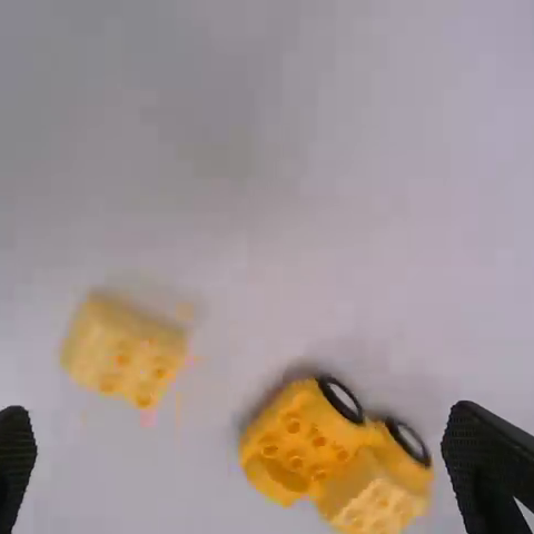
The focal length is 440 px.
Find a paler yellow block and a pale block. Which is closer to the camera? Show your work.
Paler yellow block: at (371, 504), depth: about 18.7 cm
Pale block: at (122, 352), depth: about 16.4 cm
Depths: 16.4 < 18.7
Closer: pale block
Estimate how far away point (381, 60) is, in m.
0.150
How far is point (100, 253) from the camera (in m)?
0.172
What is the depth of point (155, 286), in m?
0.180
